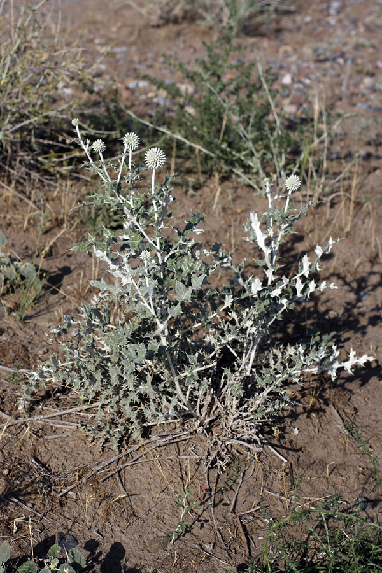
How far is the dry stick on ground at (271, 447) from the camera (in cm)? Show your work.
Edge pixels: (259, 435), (287, 462)
Real size ≈ 22.9 cm
Apparent size = √((287 - 259)² + (462 - 435)²) = 39 px
Focal length ≈ 490 px
Depth = focal length · real size / apparent size = 490 · 22.9 / 39 = 287.7 cm
